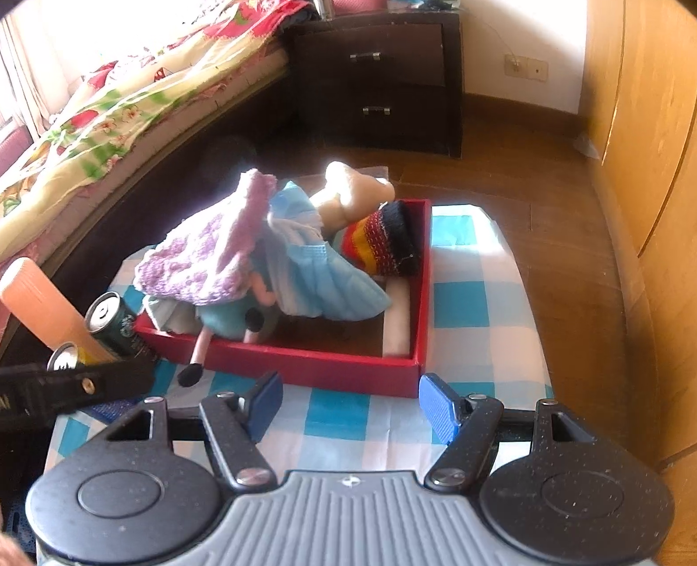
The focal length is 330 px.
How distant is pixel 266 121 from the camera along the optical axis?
0.889 meters

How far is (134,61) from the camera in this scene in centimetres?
92.7

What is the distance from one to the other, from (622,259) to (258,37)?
43.25 inches

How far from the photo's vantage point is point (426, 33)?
26.34 inches

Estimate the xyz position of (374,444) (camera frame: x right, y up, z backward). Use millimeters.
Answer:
(20, -129, -243)

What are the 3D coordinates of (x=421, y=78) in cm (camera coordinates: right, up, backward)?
(20.3, 57.7, -78.9)

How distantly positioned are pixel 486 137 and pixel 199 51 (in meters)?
0.993

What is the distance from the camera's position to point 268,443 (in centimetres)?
25.6

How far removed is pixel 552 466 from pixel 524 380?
23.4 centimetres

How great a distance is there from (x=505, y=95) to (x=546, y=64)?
226 mm

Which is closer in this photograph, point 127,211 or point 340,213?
point 340,213

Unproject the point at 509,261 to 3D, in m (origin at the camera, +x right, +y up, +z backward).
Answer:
(0.177, 0.026, -0.334)

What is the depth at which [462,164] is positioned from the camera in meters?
0.936

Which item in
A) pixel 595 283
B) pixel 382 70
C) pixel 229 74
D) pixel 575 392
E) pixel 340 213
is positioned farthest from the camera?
pixel 382 70

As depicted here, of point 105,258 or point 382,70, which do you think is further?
point 382,70

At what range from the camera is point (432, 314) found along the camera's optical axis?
310 millimetres

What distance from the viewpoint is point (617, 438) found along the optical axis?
38.0 centimetres

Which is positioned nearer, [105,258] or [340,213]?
[340,213]

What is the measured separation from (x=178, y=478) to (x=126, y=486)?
11 millimetres

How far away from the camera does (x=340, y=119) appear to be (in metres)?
1.003

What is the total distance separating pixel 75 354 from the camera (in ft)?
0.704

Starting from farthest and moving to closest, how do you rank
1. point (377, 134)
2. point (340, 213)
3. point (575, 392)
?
1. point (377, 134)
2. point (575, 392)
3. point (340, 213)

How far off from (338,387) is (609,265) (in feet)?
2.386
